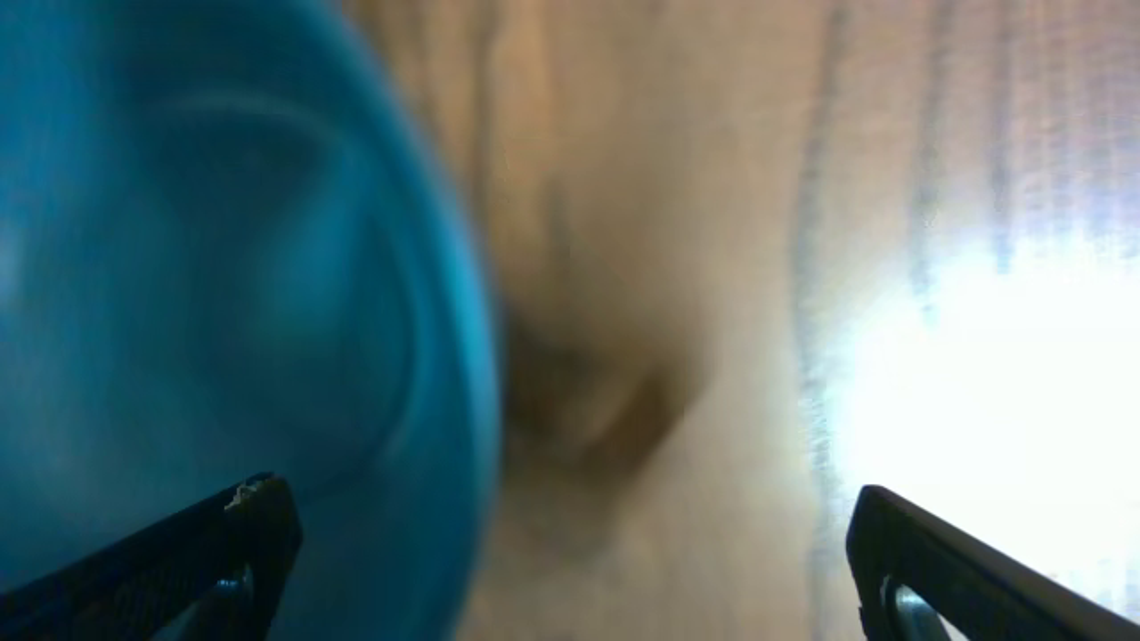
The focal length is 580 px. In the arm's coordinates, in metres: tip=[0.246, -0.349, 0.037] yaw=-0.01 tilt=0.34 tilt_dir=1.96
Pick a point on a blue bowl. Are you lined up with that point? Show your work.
Blue bowl: pixel (246, 332)
Going straight down, the gripper lands at: (591, 437)
Error right in the picture ≈ -0.089 m
Error up in the picture ≈ 0.024 m
Picture right, in the arm's axes = (cos(yaw), sin(yaw)) = (cos(-0.01), sin(-0.01)) = (1.000, -0.010)
Picture up, in the arm's axes = (-sin(yaw), cos(yaw)) = (0.010, 1.000)
Move = error right · picture right + error up · picture up = -0.089 · (1.000, -0.010) + 0.024 · (0.010, 1.000) = (-0.089, 0.025) m
Target = tip + move = (0.246, -0.349) + (-0.089, 0.025) = (0.157, -0.324) m
Distance to move = √((-0.089)² + 0.025²) = 0.092 m
Lined up (within 0.02 m)? 0.092 ≥ 0.02, so no
